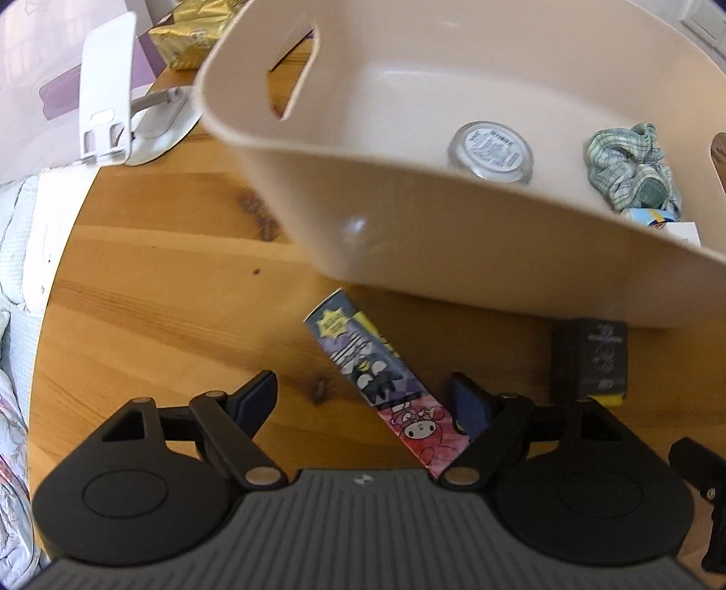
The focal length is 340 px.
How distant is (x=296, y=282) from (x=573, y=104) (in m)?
0.248

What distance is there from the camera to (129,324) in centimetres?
17.6

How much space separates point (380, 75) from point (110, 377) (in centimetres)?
28.0

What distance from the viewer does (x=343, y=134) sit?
0.192 metres

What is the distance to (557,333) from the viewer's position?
0.509ft

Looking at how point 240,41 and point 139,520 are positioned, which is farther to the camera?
point 240,41

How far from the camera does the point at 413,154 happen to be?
188mm

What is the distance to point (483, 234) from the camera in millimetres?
91

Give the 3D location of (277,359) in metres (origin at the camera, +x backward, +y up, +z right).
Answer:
(-0.165, -0.027, -0.045)

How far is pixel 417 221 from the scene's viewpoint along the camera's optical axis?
92mm

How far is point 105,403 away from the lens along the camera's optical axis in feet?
0.537

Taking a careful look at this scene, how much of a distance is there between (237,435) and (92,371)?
0.180 metres

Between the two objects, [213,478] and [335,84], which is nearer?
[213,478]

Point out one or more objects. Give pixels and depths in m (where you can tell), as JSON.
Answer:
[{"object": "beige tub", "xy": [453, 253], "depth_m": 0.110}, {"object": "small black box", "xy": [590, 363], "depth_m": 0.131}, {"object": "white phone stand", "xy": [106, 105]}, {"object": "long cartoon-printed box", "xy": [386, 381], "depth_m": 0.149}, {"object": "gold packet", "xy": [195, 36]}]

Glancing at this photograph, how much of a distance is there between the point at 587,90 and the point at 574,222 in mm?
230

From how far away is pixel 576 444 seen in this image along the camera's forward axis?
64mm

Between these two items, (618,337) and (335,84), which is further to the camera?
(335,84)

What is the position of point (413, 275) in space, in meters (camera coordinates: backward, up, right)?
(-0.140, 0.012, 0.019)
